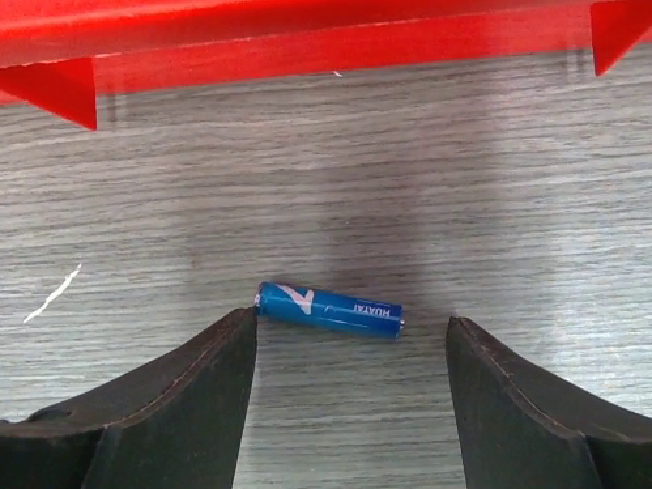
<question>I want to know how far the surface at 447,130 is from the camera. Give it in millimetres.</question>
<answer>I'd estimate 151 mm.</answer>
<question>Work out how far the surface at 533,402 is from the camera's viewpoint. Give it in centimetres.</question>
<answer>About 8.2 cm from the camera.</answer>
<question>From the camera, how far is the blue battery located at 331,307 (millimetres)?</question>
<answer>It's 146 mm away.</answer>
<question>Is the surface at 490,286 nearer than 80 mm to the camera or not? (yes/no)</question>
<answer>No.</answer>
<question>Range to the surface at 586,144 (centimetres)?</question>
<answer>That's 14.6 cm.</answer>
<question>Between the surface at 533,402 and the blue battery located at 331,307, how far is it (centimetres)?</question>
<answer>I get 7.2 cm.</answer>
